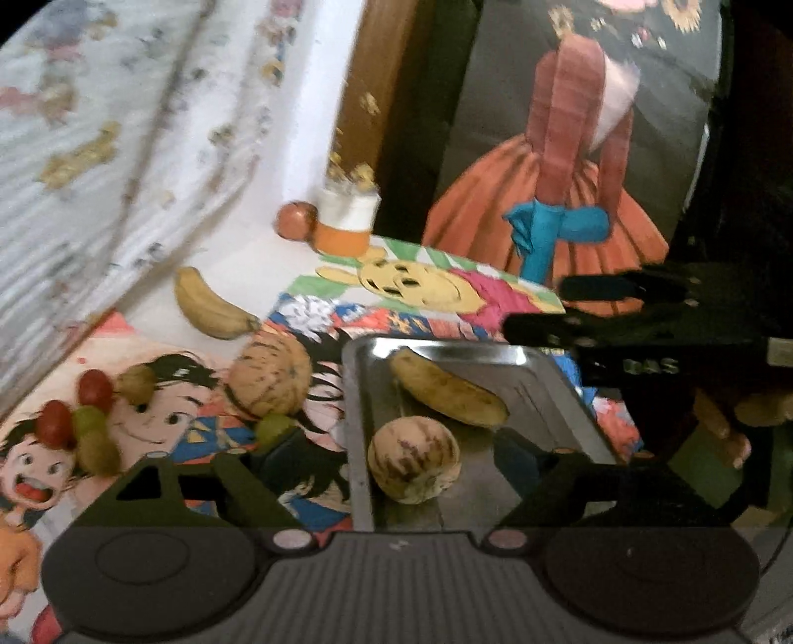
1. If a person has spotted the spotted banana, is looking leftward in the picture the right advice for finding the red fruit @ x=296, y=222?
yes
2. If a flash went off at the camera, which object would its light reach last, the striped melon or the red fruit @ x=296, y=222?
the red fruit
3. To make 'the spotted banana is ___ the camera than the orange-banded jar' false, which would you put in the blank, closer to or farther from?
farther from
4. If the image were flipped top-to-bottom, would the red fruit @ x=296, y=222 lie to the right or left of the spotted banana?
left
